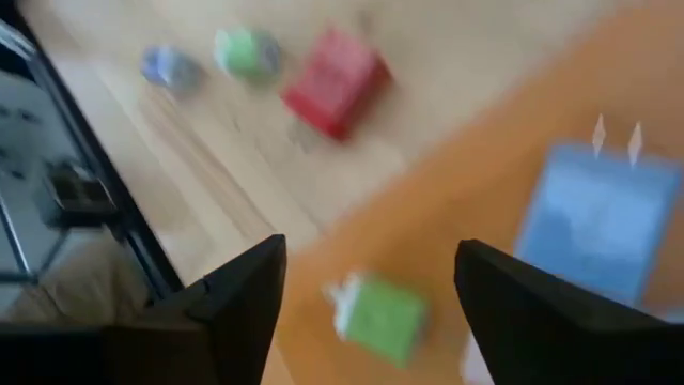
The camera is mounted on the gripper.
<question>For the red block located at [345, 74] to have a smaller x coordinate than the blue block located at [600, 210], which way must the x-axis increase across the image: right or left?</question>
<answer>Right</answer>
<question>If this photo were turned upside down, which would then appear higher in it: the blue block located at [600, 210] or the red block located at [345, 74]?</question>
<answer>The blue block</answer>
<question>With x set to the red block located at [345, 74]'s center column, would img[:, :x] contain the blue block located at [600, 210]'s center?</question>
<answer>No</answer>
